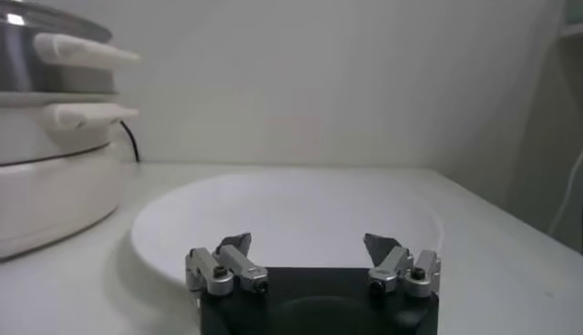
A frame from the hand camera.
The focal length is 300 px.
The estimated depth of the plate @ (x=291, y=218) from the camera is 14 inches.
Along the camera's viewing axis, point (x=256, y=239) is 12 inches out.
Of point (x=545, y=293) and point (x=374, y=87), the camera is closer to point (x=545, y=293).
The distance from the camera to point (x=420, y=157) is 25 inches.
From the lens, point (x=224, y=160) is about 25 inches away.
